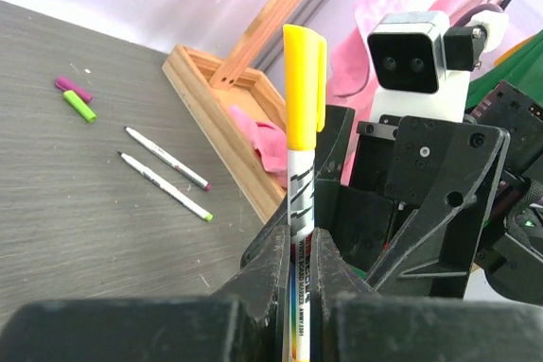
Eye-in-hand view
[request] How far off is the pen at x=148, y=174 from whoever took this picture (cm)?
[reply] 43.9cm
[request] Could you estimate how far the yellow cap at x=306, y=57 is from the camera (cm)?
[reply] 12.2cm
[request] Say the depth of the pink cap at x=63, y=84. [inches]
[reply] 17.2in
